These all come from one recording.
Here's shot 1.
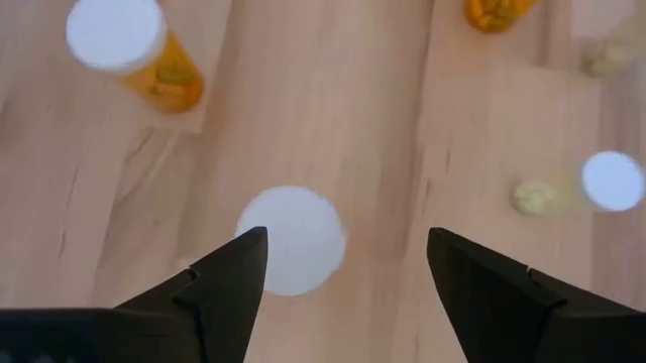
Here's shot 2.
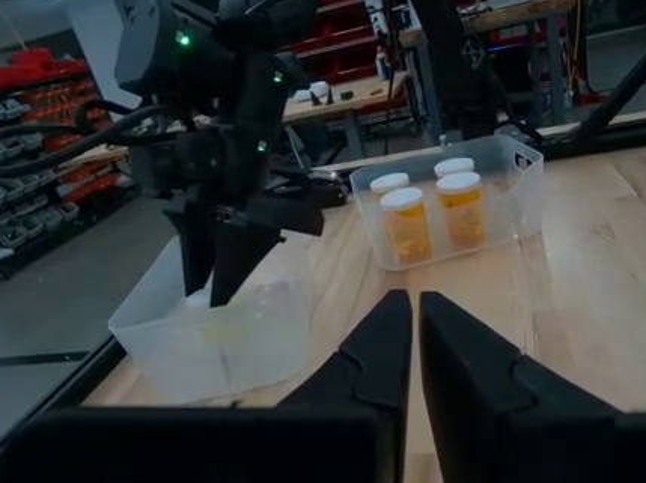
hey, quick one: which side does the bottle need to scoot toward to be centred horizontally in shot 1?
right

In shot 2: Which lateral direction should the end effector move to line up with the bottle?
right

